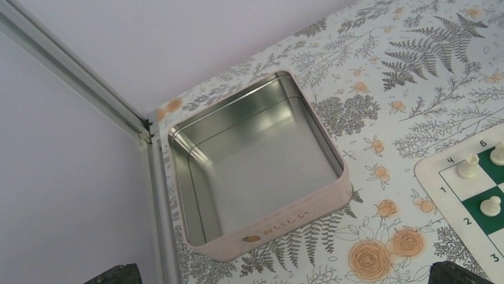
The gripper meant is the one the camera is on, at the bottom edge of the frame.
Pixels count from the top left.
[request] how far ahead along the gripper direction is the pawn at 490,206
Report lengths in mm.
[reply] 172
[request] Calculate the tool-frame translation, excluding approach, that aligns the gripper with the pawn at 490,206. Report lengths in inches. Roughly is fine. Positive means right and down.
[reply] +8, +3
